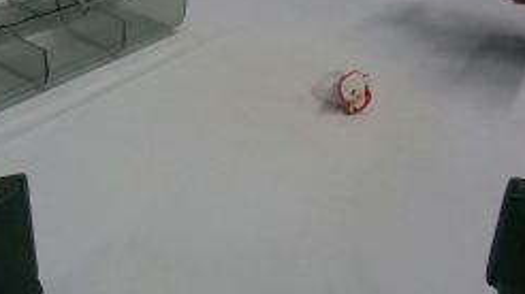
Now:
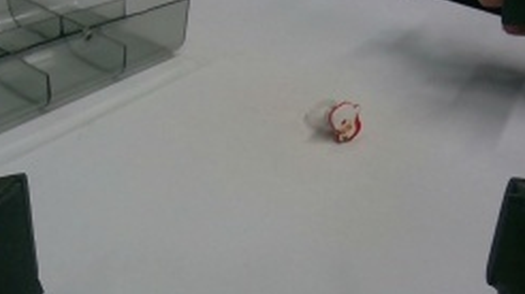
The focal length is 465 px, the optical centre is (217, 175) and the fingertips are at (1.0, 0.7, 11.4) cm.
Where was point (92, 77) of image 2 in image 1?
[91, 55]
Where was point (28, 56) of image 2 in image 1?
[26, 35]
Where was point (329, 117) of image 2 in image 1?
[338, 88]
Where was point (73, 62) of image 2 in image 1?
[71, 41]
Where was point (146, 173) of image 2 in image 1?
[149, 150]
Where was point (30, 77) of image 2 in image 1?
[27, 55]
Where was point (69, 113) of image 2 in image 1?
[67, 92]
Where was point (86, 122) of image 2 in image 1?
[85, 100]
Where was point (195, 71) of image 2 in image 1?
[197, 47]
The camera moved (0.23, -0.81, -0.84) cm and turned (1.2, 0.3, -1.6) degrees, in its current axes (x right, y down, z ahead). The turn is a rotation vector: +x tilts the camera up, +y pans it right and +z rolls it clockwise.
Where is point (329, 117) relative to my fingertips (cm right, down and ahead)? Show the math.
Same point in image 1: (338, 88)
Lens distortion: small
With the camera's turn undone = (338, 88) rotated by (-1.2, -0.3, 1.6) degrees = (337, 102)
Parallax in y = 102 - 117 = -15 px
Pixels from centre = 102 - 175 = -73 px
Depth = (focal length * move down - pixels from centre * move ahead) / parallax = (465 * (-0.81) - (-73) * (-0.84)) / (-15) = (-376.65 - 61.32) / (-15) = -437.97 / (-15) = 29.2 cm
Right of the camera = (x - centre x) * depth / focal length = (329 - 217) * 29.2 / 465 = 7.0 cm
Down from the camera = (y - centre y) * depth / focal length = (117 - 175) * 29.2 / 465 = -3.6 cm
Offset = (right, down, depth) - fingertips = (7.0, -3.6, 29.2) - (1.0, 0.7, 11.4) = (6.0, -4.3, 17.8) cm
Is that point where the fingertips would close? no
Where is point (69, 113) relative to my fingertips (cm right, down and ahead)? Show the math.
Same point in image 1: (67, 92)
Lens distortion: small, but the parallax is too slight for a reliable depth
Depth by eye ~ 27.2 cm
Right of the camera = (x - centre x) * depth / focal length = (69 - 217) * 27.2 / 465 = -8.7 cm
Down from the camera = (y - centre y) * depth / focal length = (113 - 175) * 27.2 / 465 = -3.6 cm
Offset = (right, down, depth) - fingertips = (-8.7, -3.6, 27.2) - (1.0, 0.7, 11.4) = (-9.7, -4.3, 15.8) cm
Is that point where the fingertips would close? no
